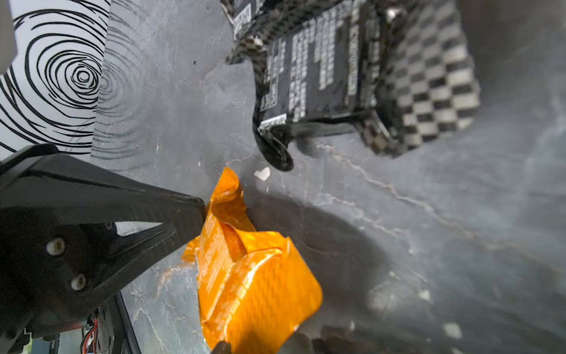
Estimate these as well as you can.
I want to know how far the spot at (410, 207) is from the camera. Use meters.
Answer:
0.079 m
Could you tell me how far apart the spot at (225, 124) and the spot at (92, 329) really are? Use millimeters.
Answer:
293 mm
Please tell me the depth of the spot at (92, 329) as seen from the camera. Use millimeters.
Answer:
279 mm
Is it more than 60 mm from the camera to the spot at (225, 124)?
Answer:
yes
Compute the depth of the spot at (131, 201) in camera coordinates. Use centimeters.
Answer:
11.5 cm
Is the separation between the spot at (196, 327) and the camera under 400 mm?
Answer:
yes
